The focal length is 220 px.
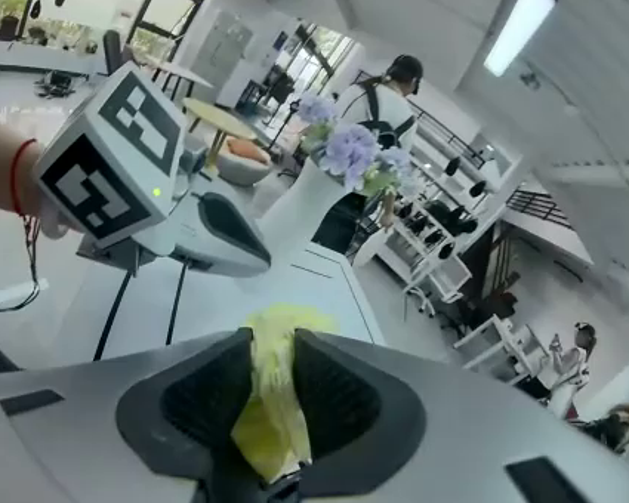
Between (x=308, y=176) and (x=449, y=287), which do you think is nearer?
(x=308, y=176)

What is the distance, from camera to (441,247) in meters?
2.977

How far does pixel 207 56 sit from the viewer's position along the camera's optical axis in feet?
8.489

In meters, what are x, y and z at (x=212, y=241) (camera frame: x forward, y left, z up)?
(0.158, 0.077, 0.006)

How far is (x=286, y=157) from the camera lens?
363.9 cm

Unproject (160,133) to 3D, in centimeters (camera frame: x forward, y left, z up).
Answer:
(9.9, 8.9, 6.8)

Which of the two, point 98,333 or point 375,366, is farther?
point 98,333

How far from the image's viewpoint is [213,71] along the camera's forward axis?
2904 mm

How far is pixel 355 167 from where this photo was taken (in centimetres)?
25.6

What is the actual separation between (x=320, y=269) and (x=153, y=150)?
0.520 meters

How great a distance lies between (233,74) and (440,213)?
4.349 meters

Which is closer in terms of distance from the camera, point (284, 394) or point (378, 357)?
point (378, 357)

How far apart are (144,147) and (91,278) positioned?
0.252 meters

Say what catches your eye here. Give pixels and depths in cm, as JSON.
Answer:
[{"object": "cloth", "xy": [271, 410], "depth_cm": 10.4}]

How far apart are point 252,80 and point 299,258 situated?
5.177 m

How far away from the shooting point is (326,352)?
8.6 cm

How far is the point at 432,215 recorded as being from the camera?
9.690ft

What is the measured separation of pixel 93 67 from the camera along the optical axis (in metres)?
1.566
